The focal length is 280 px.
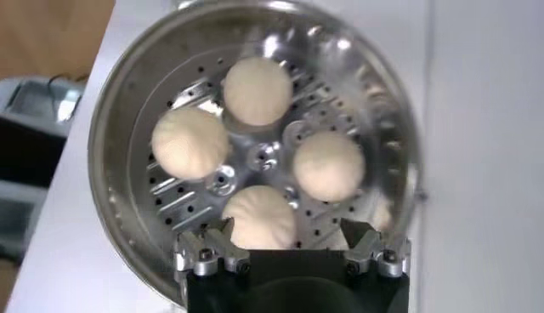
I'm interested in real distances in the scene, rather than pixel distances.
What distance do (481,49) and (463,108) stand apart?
0.148 m

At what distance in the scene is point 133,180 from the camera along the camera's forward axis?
28.2 centimetres

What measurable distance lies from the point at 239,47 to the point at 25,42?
1310 millimetres

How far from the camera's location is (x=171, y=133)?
254 mm

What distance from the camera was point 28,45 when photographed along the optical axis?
1131 millimetres

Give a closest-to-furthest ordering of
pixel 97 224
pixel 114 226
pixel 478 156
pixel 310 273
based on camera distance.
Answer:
pixel 310 273, pixel 114 226, pixel 97 224, pixel 478 156

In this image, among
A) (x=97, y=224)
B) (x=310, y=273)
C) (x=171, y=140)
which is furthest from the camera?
(x=97, y=224)

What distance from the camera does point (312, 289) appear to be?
13.0 centimetres

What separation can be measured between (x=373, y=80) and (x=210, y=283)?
0.817ft

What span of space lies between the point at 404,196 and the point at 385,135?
0.221 feet

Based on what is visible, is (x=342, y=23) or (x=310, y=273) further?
(x=342, y=23)

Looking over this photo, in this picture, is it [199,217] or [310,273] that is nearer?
[310,273]

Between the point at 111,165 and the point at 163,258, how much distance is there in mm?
98

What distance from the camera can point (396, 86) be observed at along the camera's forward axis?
10.98 inches

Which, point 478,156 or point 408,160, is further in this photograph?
point 478,156

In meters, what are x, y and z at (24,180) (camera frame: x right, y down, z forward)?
(-0.724, 0.066, 0.796)

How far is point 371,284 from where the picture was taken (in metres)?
0.141

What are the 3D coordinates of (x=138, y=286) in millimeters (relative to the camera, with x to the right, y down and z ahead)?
(-199, 186, 401)

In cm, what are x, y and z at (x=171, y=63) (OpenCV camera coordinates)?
(-11.3, -10.3, 30.2)

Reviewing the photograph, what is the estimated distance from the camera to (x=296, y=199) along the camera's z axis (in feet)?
1.022

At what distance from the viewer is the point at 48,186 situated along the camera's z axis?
843 mm

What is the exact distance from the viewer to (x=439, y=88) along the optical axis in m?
0.535

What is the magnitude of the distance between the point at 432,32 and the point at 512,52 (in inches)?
7.12
